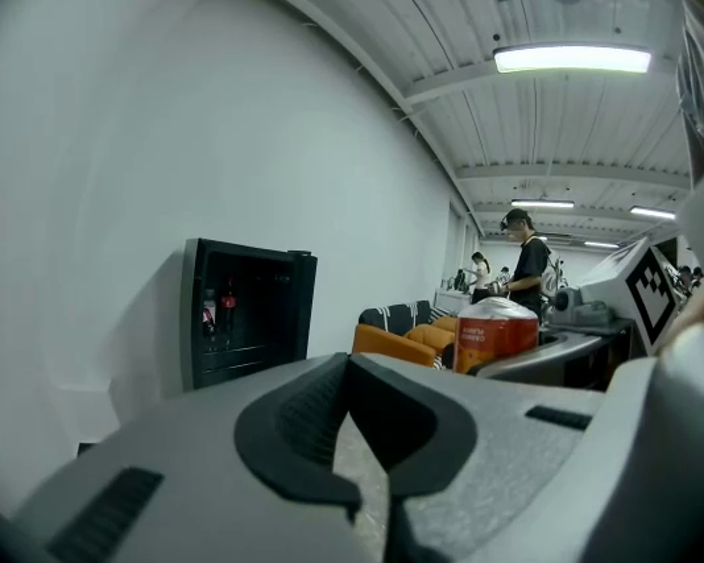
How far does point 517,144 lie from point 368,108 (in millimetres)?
2178

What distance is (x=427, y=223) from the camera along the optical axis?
8.523 feet

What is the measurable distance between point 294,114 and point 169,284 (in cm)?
118.8

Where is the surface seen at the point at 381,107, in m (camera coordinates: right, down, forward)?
(0.305, -1.722, 1.542)

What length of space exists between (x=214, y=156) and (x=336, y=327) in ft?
4.530

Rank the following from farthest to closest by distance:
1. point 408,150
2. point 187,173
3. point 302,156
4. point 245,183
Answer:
point 408,150
point 302,156
point 245,183
point 187,173

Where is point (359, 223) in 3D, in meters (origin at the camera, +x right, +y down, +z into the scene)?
(0.060, -0.471, 1.567)

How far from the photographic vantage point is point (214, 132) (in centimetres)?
68.2

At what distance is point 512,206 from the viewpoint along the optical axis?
3534 millimetres

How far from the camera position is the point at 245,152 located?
829mm

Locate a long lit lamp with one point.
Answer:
[572,58]

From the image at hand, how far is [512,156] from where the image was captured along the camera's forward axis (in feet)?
7.033

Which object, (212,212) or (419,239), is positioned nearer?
(212,212)

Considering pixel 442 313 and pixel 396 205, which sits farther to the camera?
pixel 442 313

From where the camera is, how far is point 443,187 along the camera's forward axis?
2.916 metres

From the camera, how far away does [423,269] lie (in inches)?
105.34

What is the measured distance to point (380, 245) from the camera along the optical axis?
1839 mm

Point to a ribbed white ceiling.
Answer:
[363,19]

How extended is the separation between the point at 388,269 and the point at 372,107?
1.601 metres
